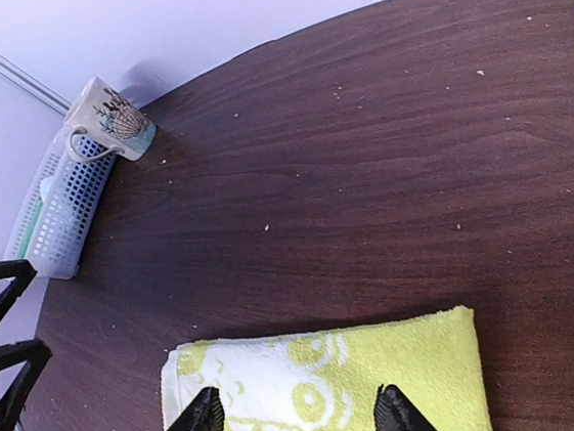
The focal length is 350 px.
- Tell me how far into the scene the point at (8, 211) sits, measured from the camera. Tell me briefly.
- Maybe 59.5 centimeters.
- Tell me how far into the scene the point at (261, 39) sits, measured from the camera. Tell me briefly.
- Maybe 45.4 centimeters.
- Tell me how far into the scene the point at (440, 43) sits, measured from the camera. Tell me briefly.
- Maybe 27.3 centimeters.
- Tell me how far into the scene the point at (420, 118) sits, measured from the camera. Tell me briefly.
- Maybe 25.4 centimeters.
- Tell me how far into the scene the point at (8, 127) sits, measured from the camera. Tell me briefly.
- Maybe 59.3 centimeters.
